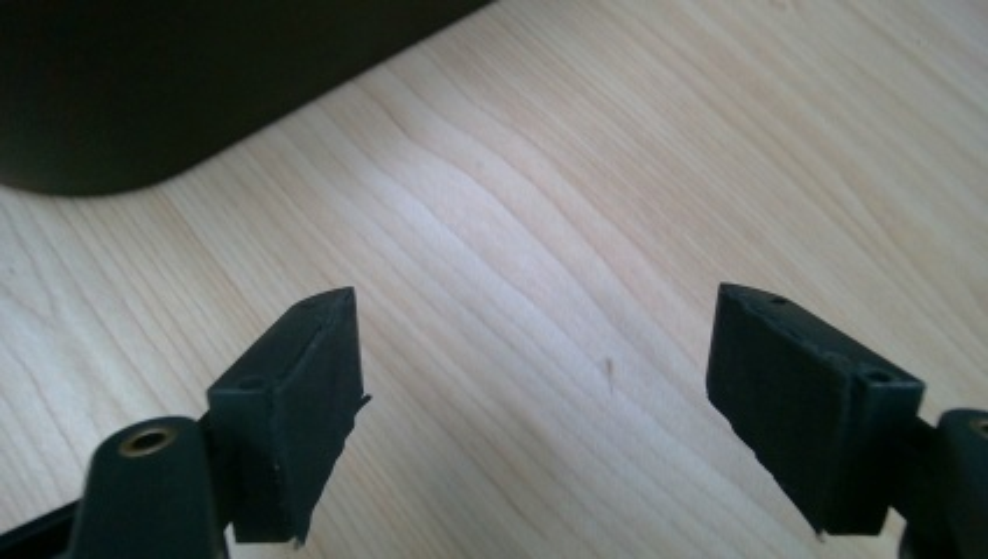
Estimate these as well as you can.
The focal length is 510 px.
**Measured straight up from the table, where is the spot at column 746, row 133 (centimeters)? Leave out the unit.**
0

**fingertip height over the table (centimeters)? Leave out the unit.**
4

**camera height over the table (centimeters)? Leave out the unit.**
14

